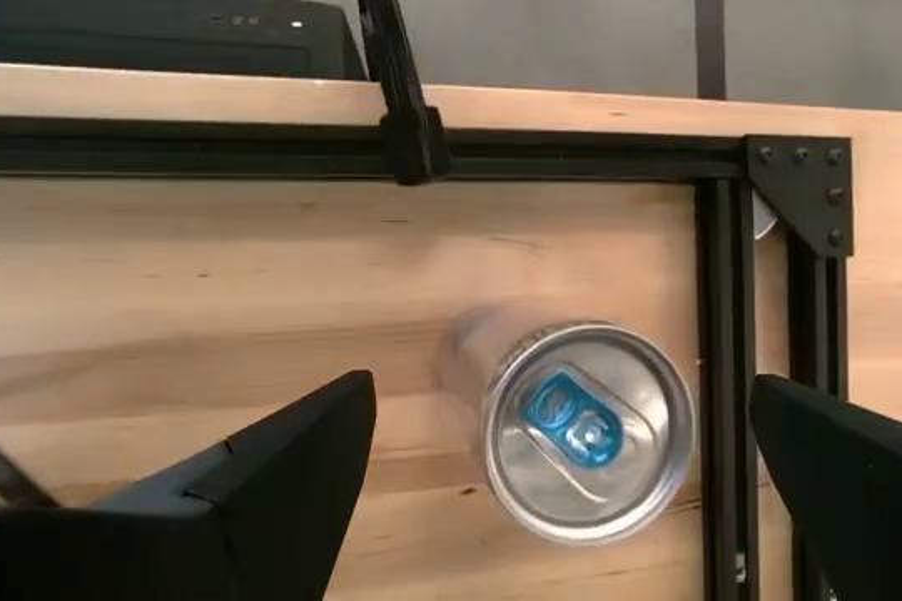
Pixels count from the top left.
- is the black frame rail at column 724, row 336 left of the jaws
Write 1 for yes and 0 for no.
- 0
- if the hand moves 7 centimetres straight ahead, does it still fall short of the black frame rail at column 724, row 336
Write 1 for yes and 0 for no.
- 1
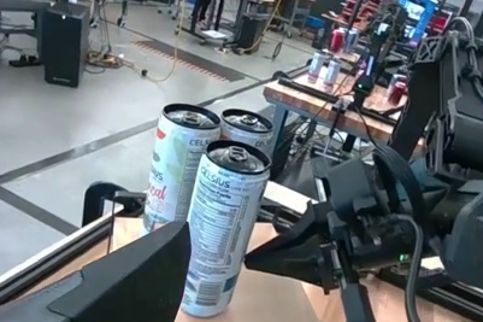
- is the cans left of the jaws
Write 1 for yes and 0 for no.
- 1
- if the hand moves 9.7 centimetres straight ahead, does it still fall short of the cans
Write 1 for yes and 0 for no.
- 1
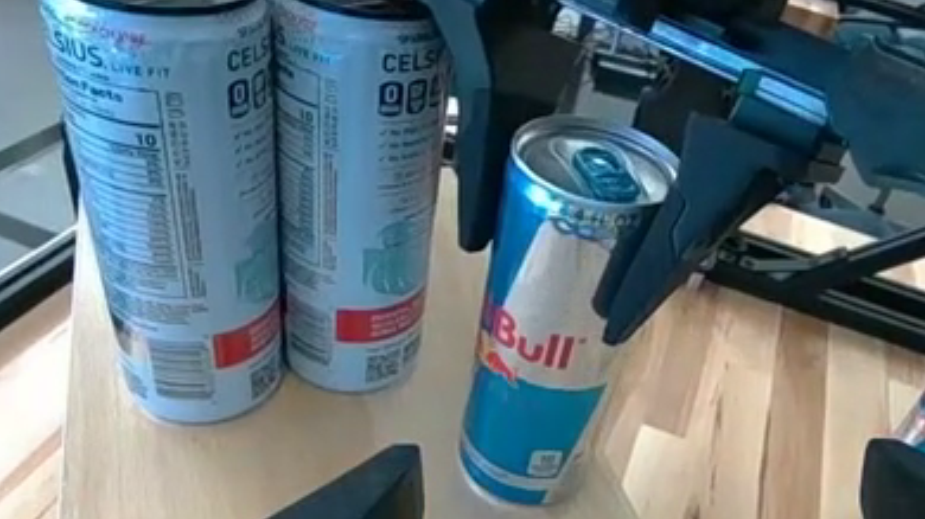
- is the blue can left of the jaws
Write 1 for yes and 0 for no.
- 1
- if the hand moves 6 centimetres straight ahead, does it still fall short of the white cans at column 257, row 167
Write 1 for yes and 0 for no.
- 1
